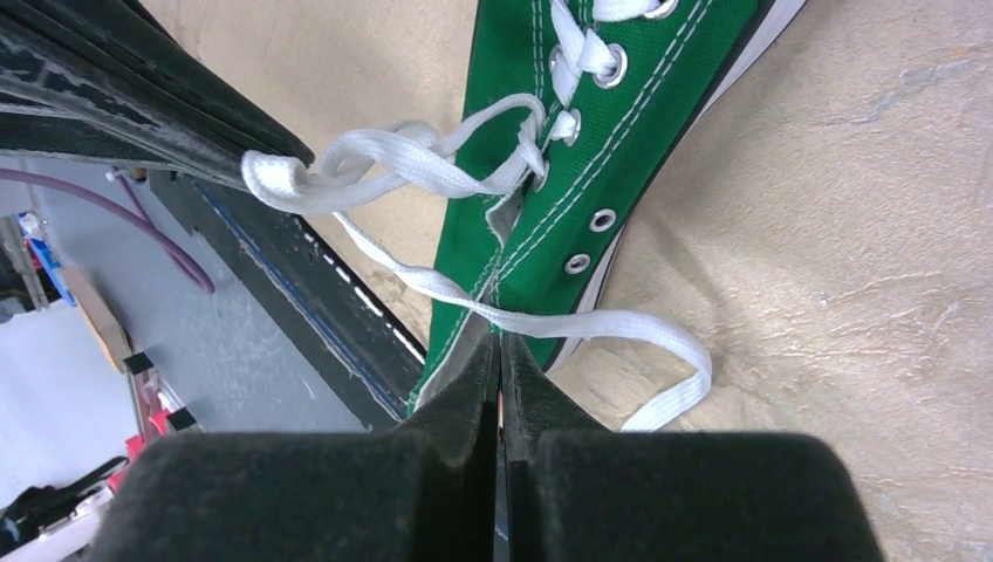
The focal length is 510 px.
Taken left-right from the claw, the shoe is located 24 millimetres to the right.
The shoe sits 117 millimetres from the camera.
